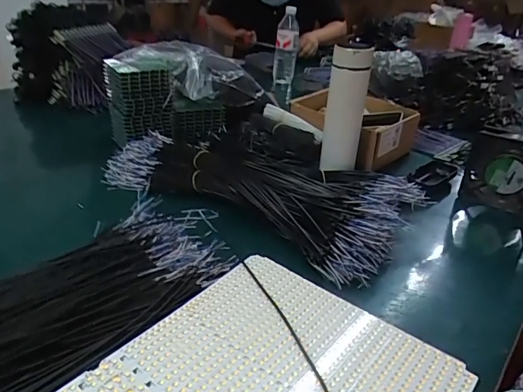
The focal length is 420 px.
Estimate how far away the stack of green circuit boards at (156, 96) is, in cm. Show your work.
Opposite edges: (108, 108), (224, 108)
True span ≈ 22.9 cm
Span in the image = 224 - 108 = 116 px
Distance from the camera = focal length × true span / span in the image = 420 × 22.9 / 116 = 82.9 cm
